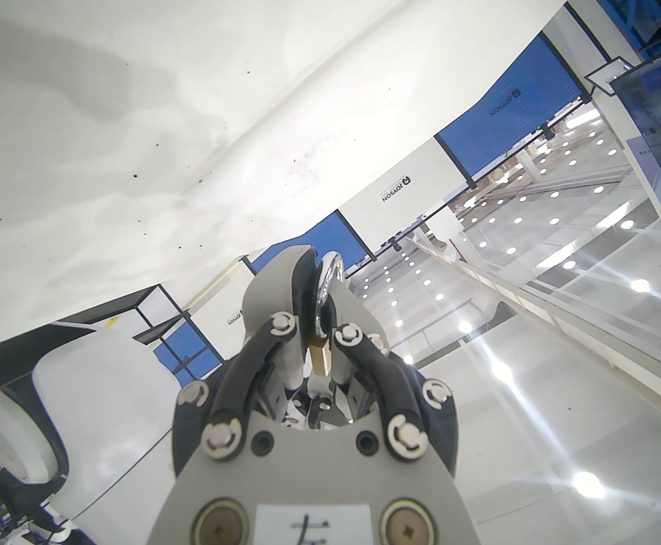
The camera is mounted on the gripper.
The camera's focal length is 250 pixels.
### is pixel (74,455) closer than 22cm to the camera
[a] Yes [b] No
b

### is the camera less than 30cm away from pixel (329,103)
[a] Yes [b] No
a

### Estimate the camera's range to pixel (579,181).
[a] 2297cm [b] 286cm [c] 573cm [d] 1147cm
c

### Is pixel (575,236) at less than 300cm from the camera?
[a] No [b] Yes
a

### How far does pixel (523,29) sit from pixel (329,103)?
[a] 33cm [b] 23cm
a

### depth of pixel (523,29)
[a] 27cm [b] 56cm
a

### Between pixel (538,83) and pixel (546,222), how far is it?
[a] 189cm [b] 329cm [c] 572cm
c

